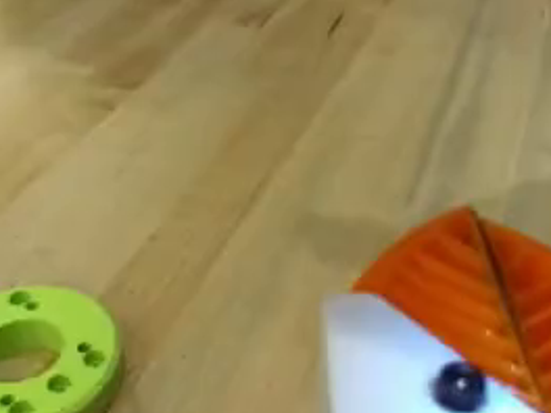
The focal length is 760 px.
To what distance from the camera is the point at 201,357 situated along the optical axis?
0.373 m

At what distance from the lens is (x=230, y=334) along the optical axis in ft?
1.261

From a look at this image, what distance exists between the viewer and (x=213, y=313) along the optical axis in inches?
15.59

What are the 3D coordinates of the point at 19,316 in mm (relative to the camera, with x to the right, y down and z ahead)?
(-121, 52, 363)

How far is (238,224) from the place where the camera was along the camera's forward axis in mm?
455

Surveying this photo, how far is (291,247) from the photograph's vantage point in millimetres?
440

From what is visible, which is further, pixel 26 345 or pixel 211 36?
pixel 211 36

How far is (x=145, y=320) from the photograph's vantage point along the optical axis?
39.2cm

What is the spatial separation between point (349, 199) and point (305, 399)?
6.30 inches

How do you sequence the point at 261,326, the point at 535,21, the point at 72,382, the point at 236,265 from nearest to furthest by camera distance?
the point at 72,382 → the point at 261,326 → the point at 236,265 → the point at 535,21

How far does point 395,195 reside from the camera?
484 millimetres

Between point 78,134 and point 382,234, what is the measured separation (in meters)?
0.226

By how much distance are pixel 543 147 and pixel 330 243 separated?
19.2 centimetres

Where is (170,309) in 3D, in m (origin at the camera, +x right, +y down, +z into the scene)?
(-0.055, 0.054, 0.398)

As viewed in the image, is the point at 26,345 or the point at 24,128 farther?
the point at 24,128

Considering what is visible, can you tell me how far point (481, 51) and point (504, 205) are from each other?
0.225 m

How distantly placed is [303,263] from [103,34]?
13.09 inches

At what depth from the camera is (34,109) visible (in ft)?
1.819

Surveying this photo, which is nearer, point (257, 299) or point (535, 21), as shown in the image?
point (257, 299)

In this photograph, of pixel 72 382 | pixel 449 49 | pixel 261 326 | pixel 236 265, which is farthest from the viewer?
pixel 449 49

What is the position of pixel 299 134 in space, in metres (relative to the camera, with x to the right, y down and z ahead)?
(0.017, -0.051, 0.538)

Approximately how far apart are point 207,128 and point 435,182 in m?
0.164

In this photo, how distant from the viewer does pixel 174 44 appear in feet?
2.115
